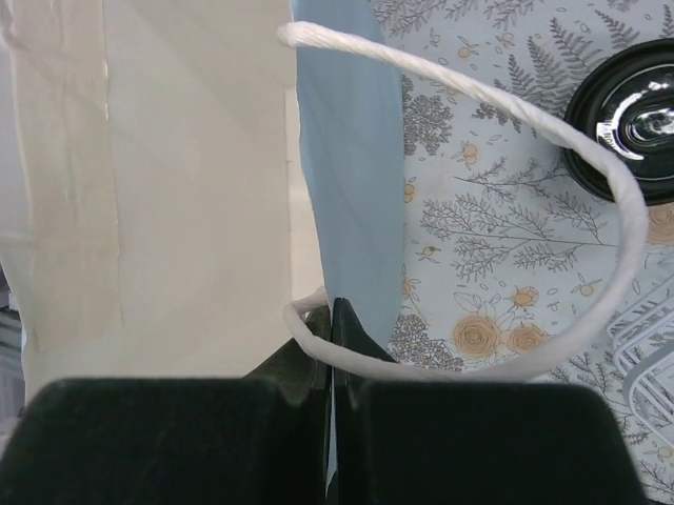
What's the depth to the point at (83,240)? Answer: About 24.4 centimetres.
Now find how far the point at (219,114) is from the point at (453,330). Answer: About 27.1 centimetres.
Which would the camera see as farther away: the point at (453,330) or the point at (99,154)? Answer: The point at (453,330).
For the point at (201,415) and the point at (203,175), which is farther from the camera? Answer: The point at (203,175).
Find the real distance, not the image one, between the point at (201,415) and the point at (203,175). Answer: About 29.6 centimetres.
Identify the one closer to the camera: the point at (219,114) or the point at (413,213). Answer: The point at (219,114).
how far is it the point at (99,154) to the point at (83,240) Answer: About 5.3 centimetres.
